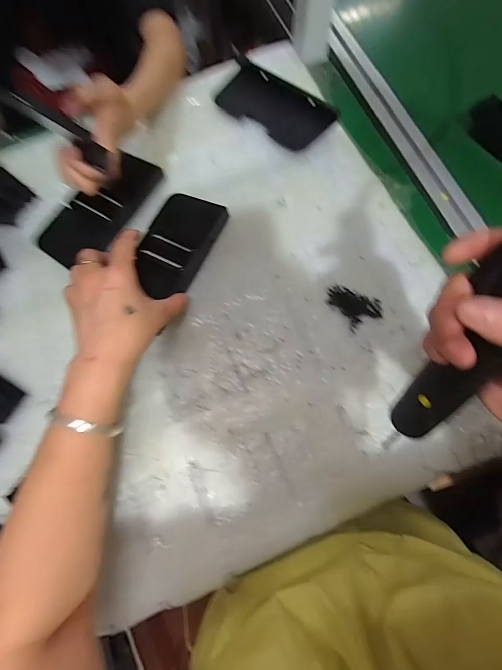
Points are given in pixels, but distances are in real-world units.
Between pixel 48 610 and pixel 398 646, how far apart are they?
216 mm

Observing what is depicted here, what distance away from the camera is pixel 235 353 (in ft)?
1.18

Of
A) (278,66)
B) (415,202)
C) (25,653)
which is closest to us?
(25,653)

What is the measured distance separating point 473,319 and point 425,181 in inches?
13.30

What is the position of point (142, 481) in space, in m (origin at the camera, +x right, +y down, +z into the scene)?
(-0.104, 0.140, 0.323)

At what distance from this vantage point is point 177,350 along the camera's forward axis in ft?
1.18

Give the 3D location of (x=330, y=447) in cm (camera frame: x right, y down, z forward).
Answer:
(7.8, 11.0, 32.8)

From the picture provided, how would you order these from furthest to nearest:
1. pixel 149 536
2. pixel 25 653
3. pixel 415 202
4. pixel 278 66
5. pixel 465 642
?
pixel 278 66 > pixel 415 202 > pixel 149 536 > pixel 25 653 > pixel 465 642

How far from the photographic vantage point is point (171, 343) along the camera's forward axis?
1.189 feet

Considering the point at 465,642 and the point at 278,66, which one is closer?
the point at 465,642

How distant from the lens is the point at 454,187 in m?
0.41

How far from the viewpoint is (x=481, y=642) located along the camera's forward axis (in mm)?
172

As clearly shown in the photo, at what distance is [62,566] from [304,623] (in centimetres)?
16.8

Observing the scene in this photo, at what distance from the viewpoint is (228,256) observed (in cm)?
39.3

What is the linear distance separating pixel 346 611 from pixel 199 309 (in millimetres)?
283

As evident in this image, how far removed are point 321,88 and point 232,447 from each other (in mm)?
502

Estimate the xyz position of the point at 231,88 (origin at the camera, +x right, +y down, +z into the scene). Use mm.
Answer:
(-27, -334, 457)

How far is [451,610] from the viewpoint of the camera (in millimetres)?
194

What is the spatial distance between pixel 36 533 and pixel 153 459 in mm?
114

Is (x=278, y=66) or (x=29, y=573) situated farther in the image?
(x=278, y=66)

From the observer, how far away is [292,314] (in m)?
0.37

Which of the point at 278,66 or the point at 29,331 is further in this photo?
the point at 278,66

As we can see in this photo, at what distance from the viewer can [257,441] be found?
334mm
